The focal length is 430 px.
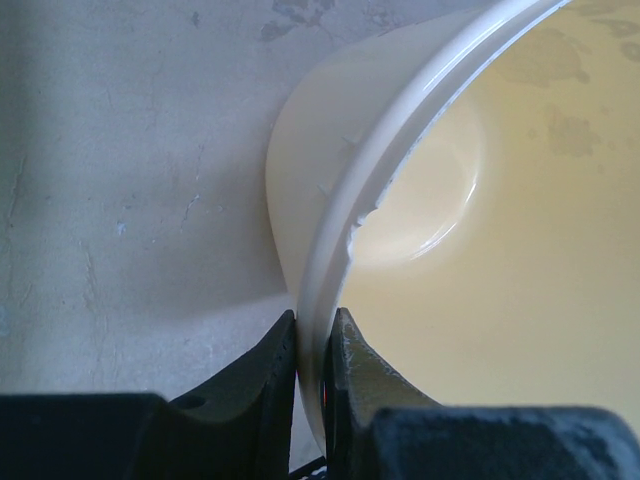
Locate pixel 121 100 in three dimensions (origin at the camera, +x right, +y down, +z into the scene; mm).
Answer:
(-128, -90, 283)

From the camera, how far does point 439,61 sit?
101 millimetres

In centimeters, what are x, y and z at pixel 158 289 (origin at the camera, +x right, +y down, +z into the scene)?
(-11.1, 3.4, 30.0)

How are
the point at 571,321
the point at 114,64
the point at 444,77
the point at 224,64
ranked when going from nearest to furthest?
the point at 444,77
the point at 571,321
the point at 114,64
the point at 224,64

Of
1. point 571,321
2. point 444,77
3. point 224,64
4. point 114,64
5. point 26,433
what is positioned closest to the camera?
point 26,433

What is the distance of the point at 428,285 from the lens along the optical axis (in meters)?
0.270

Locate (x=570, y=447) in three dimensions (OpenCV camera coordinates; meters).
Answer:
(0.018, 0.015, 0.030)

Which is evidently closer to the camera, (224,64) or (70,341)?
(70,341)

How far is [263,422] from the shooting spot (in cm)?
7.4

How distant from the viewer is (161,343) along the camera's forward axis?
0.302m

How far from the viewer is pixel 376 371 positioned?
0.291 ft

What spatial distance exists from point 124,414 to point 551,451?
32mm

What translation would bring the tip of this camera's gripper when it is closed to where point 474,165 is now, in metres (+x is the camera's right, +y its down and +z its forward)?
(0.099, -0.074, 0.121)

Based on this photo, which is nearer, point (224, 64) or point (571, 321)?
point (571, 321)

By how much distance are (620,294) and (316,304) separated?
218 millimetres

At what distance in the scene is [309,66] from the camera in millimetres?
367

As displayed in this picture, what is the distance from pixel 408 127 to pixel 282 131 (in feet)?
0.803

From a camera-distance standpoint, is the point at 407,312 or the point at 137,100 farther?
the point at 137,100

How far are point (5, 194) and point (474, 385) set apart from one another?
0.939 ft

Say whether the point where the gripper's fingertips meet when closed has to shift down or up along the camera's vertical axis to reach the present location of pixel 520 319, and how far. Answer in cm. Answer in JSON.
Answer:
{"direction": "down", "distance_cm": 2.3}

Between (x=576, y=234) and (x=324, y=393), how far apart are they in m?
0.215

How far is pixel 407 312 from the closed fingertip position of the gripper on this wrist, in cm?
12.0

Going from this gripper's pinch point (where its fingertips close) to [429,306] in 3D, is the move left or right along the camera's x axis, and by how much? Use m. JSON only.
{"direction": "right", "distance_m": 0.068}

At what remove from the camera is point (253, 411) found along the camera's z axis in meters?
0.069

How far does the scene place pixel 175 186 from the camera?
0.305 meters

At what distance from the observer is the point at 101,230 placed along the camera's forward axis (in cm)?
27.8

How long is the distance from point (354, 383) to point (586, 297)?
0.752ft
